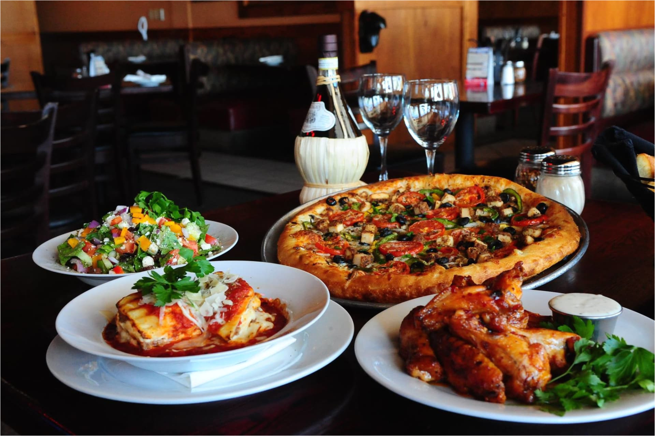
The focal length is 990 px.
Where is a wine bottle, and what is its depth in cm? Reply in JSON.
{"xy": [330, 134], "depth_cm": 155.5}
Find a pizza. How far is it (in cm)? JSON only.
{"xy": [424, 235], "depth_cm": 137.2}
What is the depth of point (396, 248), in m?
1.316
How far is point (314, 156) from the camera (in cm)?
155.0
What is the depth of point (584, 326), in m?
0.955
